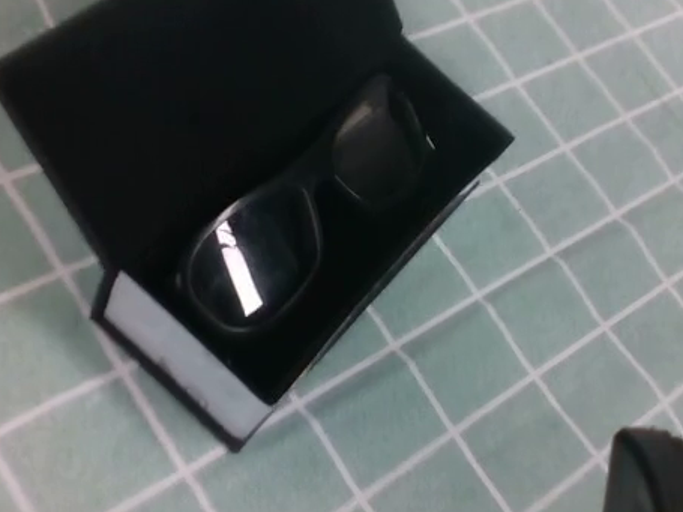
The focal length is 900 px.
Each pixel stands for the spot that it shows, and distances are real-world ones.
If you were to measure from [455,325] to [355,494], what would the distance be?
0.289ft

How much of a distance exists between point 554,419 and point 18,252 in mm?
215

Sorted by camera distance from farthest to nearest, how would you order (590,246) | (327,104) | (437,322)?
(590,246), (437,322), (327,104)

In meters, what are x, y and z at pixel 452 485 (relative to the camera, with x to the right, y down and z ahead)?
(0.041, 0.086, 0.335)

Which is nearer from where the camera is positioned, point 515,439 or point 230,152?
point 230,152

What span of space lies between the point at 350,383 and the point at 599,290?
0.134 metres

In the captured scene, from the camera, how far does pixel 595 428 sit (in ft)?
1.215

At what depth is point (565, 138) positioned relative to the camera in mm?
447

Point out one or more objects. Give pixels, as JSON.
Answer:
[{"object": "glossy black plastic-framed glasses", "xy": [306, 219]}]

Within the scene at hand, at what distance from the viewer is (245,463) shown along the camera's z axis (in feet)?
1.021

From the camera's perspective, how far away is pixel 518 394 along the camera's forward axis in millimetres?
365

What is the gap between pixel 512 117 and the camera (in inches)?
17.36

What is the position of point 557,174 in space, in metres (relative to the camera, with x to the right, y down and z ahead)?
(0.102, -0.038, 0.434)

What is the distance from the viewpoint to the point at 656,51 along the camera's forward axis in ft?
1.647

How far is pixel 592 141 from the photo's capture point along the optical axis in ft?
1.485

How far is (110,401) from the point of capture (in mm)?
305

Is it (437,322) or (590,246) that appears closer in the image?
(437,322)

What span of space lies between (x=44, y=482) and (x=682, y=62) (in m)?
0.397
